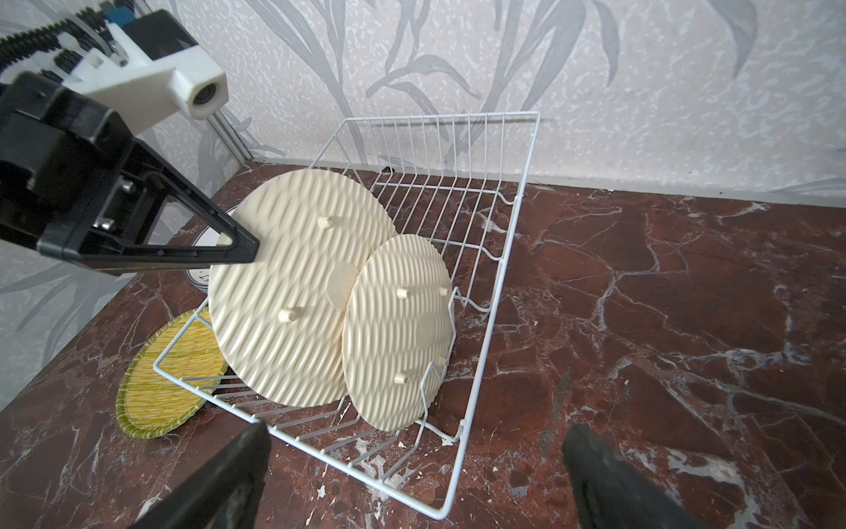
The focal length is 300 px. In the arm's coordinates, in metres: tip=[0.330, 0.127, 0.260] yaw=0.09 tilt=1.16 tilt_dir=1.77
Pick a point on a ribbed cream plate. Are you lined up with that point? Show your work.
Ribbed cream plate: pixel (318, 223)
Going straight down, the gripper lands at: (476, 498)
Error right in the image ~ -0.086 m
Error up in the image ~ 0.147 m
Image right, in the arm's axes = (cos(yaw), sin(yaw)) = (cos(0.09), sin(0.09)) = (0.996, 0.090)
Image up, in the arm's axes = (-sin(yaw), cos(yaw)) = (-0.090, 0.996)
Move = error right * image right + error up * image up = -0.086 * (0.996, 0.090) + 0.147 * (-0.090, 0.996) = (-0.099, 0.139) m
Target = tip + move = (0.330, 0.127) + (-0.099, 0.139) = (0.231, 0.266) m
Length of the move = sqrt((-0.099)**2 + 0.139**2) = 0.171 m
Lined up (within 0.02 m)? 0.171 >= 0.02, so no
